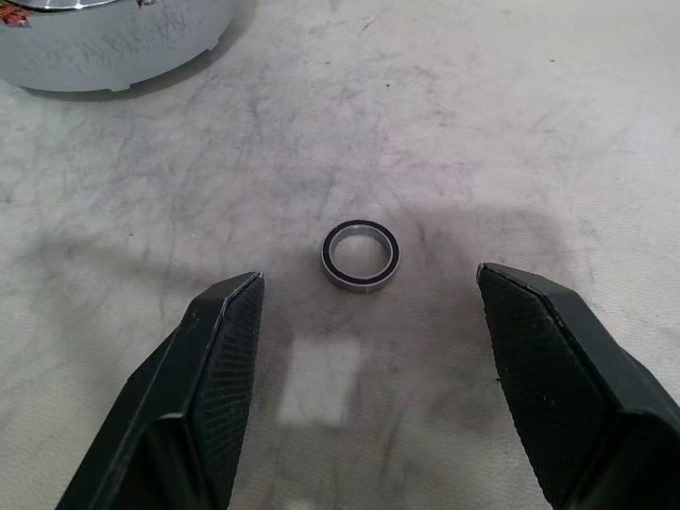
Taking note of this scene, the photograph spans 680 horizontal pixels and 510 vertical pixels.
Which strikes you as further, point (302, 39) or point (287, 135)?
point (302, 39)

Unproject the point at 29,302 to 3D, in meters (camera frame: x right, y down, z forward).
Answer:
(-0.079, 0.012, 0.108)

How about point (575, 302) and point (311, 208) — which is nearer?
point (575, 302)

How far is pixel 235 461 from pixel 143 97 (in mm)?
130

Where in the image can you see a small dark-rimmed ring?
[361, 253]

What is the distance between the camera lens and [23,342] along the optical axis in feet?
0.336

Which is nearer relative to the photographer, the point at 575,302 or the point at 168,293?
the point at 575,302

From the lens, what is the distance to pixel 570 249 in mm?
116

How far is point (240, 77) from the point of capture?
0.509 feet

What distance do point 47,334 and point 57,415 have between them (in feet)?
0.071

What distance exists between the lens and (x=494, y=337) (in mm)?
91

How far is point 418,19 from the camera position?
0.560 ft

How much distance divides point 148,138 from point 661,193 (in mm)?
162

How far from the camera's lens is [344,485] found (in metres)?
0.087

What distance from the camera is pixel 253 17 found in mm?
173

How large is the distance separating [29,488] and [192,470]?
5.0 cm

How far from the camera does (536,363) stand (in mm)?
74

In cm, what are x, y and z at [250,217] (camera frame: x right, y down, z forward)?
(-2.4, -1.1, 12.3)
